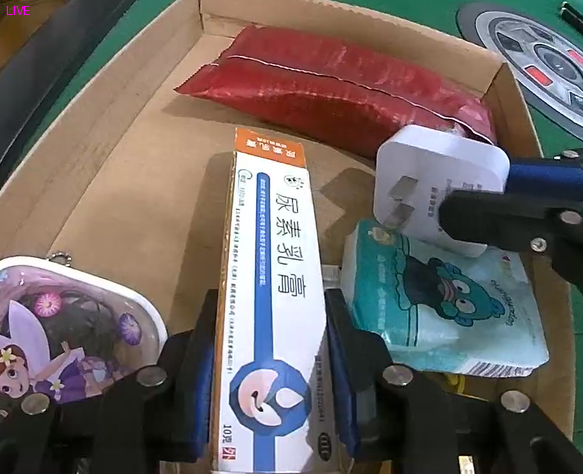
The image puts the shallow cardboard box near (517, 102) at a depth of 181 mm.
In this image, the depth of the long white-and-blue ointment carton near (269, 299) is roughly 107 mm.
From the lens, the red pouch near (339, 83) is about 174 mm away.
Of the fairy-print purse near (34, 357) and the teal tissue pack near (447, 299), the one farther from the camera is the teal tissue pack.
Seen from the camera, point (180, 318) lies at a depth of 137 mm.
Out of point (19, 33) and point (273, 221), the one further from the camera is point (19, 33).
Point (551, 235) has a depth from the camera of 100 mm.
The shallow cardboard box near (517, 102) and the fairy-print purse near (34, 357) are 243 mm apart.
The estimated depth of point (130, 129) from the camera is 182 mm.
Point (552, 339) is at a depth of 117 mm.
